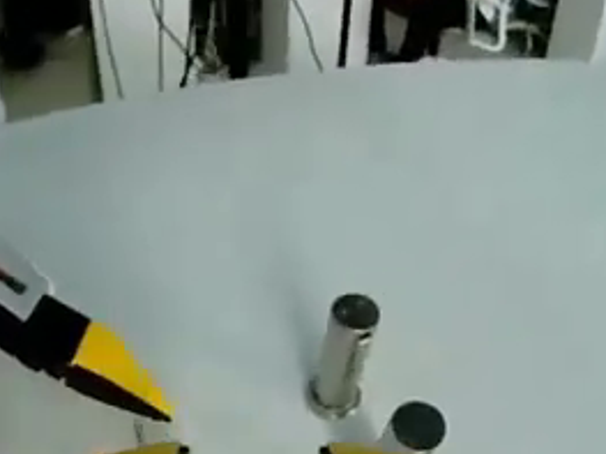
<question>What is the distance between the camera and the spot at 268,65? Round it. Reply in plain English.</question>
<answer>Along the camera's viewing axis, the spot at 268,65 is 210 centimetres out.</answer>
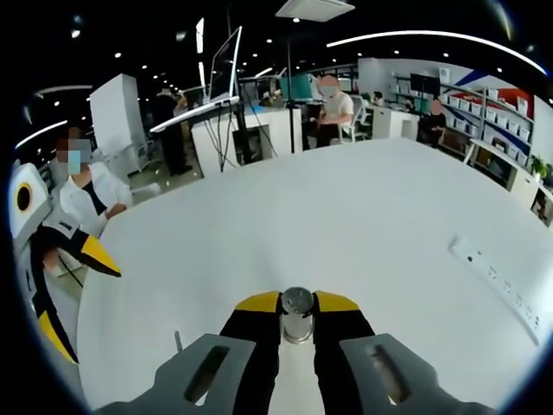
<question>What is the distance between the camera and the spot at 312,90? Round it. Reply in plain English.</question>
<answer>Along the camera's viewing axis, the spot at 312,90 is 138 centimetres out.</answer>
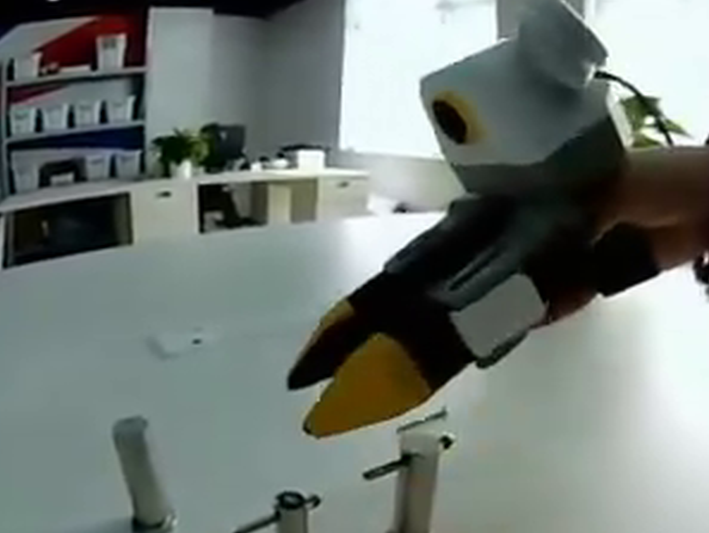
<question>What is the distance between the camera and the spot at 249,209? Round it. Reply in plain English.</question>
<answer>Along the camera's viewing axis, the spot at 249,209 is 436 centimetres out.</answer>
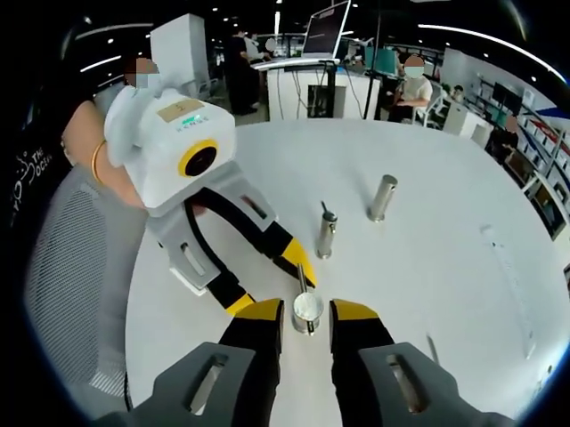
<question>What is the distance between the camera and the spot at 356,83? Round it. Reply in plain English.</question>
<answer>Along the camera's viewing axis, the spot at 356,83 is 151 centimetres out.</answer>
